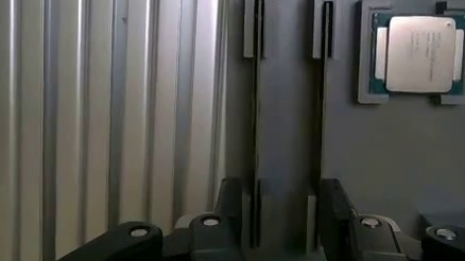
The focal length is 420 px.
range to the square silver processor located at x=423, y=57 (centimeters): 22.9
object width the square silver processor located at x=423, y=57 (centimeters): 3.9
